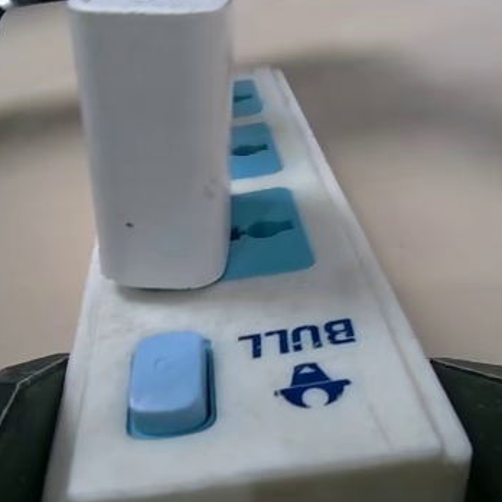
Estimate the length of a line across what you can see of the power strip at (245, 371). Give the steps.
Real size ≈ 6.0 cm
Edge pixels: (49, 471), (394, 297)
Size in pixels = √((394 - 49)² + (471 - 297)²) = 386 px
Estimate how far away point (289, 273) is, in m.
0.10
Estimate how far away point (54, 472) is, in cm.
7.5
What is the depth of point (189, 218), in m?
0.09
